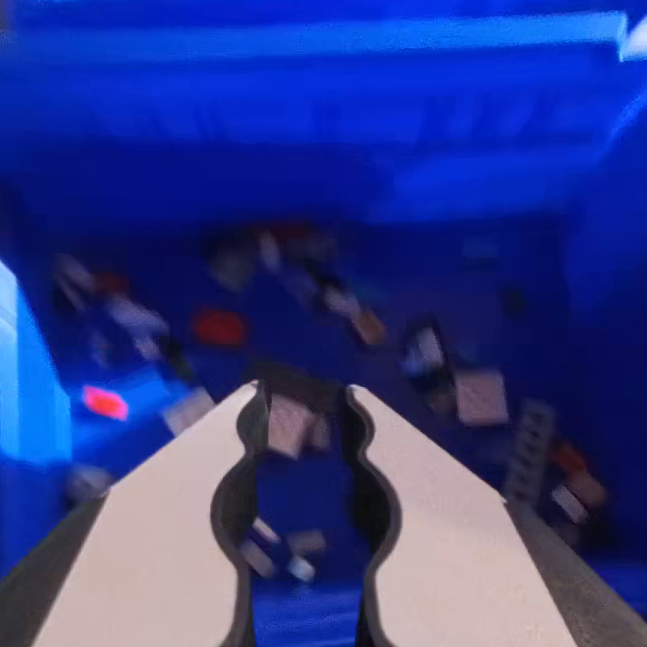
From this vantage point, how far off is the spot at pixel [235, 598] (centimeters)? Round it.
7 cm
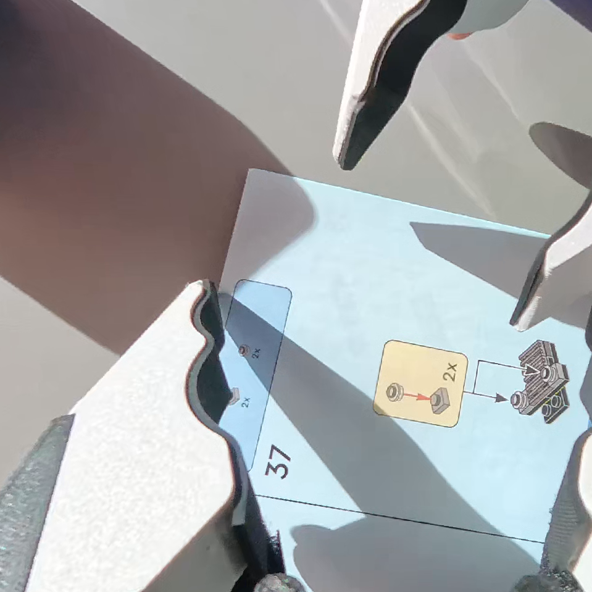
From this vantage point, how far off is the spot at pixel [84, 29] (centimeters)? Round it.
18 cm
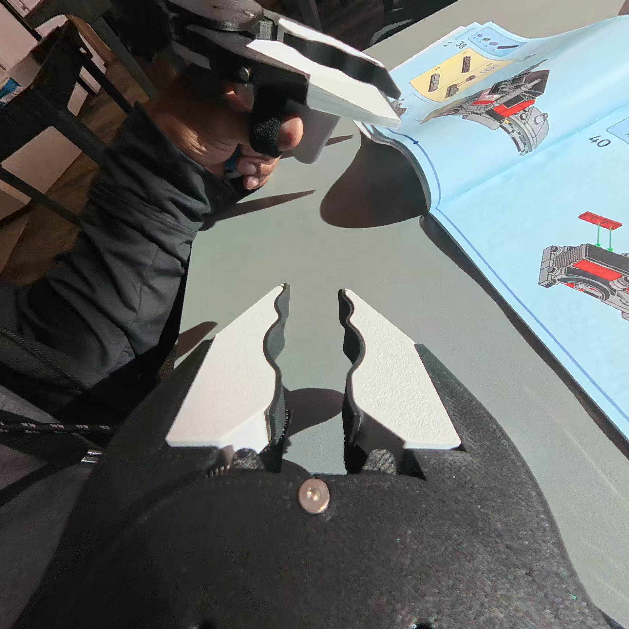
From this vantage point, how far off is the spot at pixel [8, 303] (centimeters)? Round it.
24 cm
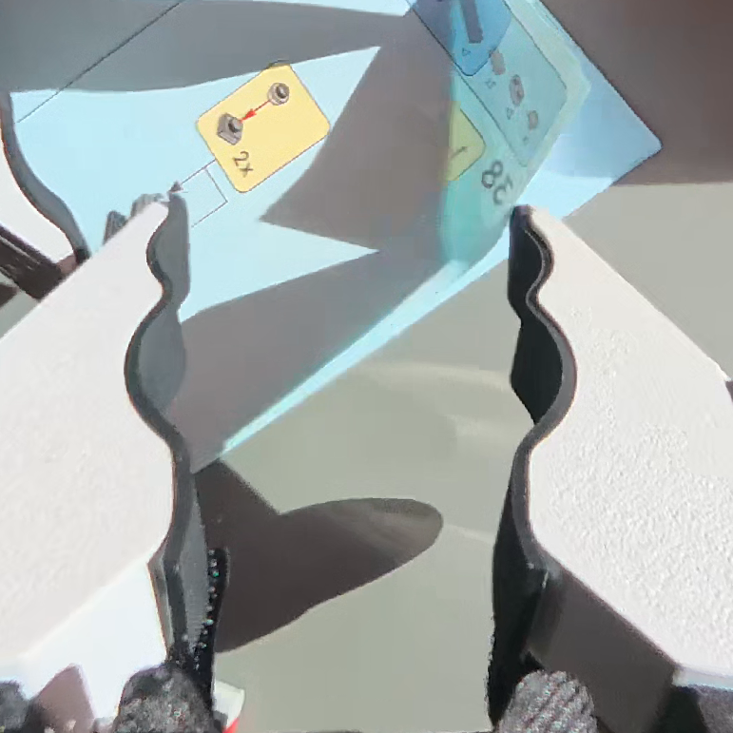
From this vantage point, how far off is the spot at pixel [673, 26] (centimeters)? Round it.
16 cm
